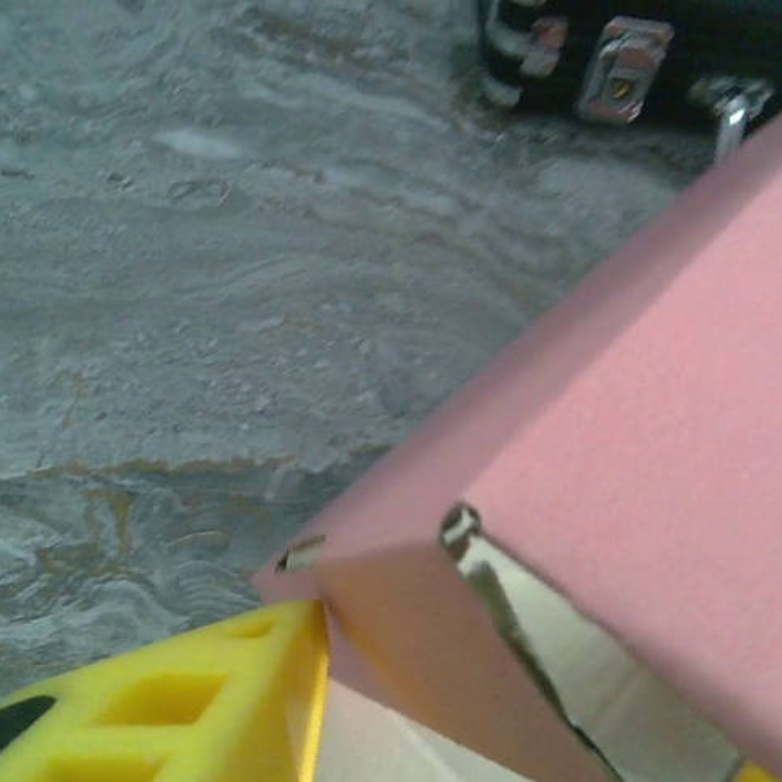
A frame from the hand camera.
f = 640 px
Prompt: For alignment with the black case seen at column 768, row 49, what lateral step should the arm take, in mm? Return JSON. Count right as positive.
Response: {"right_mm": 124}

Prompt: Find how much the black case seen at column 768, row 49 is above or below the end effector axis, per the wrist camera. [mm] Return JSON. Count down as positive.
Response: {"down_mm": -86}

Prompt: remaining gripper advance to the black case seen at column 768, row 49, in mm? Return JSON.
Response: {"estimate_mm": 220}

